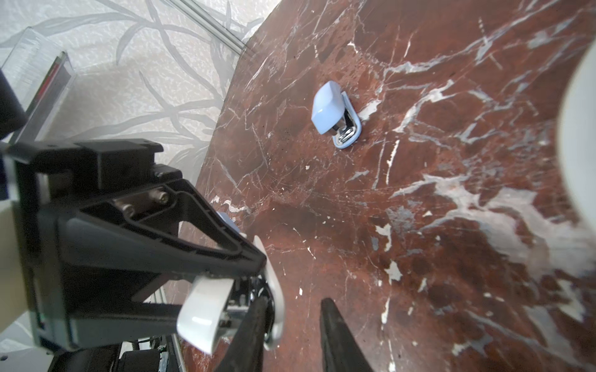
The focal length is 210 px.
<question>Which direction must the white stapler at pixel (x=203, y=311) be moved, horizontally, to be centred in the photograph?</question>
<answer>right</answer>
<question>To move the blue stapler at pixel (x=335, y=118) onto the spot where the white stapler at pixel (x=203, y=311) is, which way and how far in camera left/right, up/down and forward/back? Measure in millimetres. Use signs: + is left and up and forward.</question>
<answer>(71, -98, -84)</answer>
